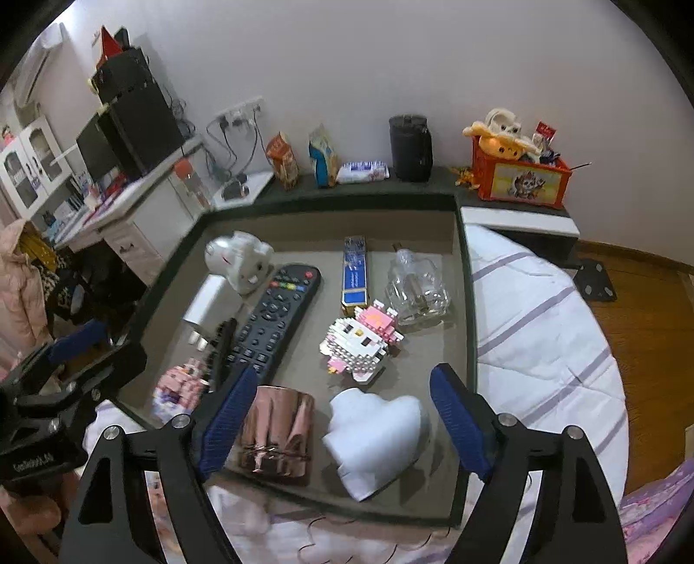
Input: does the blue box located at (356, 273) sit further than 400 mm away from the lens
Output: no
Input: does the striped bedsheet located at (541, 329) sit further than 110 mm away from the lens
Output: yes
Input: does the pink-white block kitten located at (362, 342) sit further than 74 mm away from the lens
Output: yes
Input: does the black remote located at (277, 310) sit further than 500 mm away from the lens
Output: no
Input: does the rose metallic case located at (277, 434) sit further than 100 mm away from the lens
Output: yes
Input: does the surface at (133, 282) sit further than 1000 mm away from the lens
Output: yes
